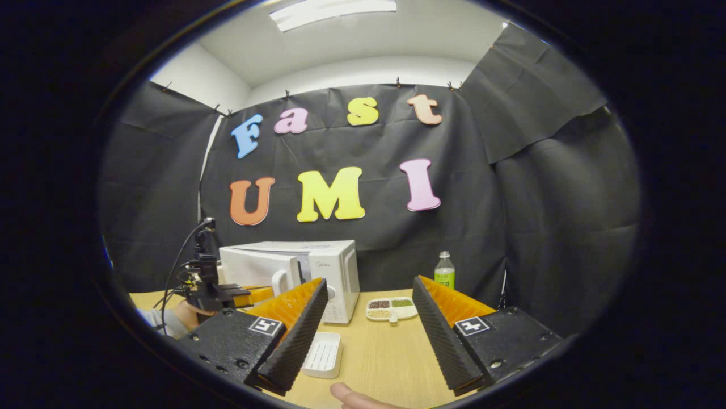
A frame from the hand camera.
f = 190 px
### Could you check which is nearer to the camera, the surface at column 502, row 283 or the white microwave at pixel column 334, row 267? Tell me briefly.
That would be the white microwave at pixel column 334, row 267.

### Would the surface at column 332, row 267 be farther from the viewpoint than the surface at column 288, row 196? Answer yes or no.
no

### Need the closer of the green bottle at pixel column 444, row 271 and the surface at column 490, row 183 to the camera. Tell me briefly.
The green bottle at pixel column 444, row 271, by the look of it.

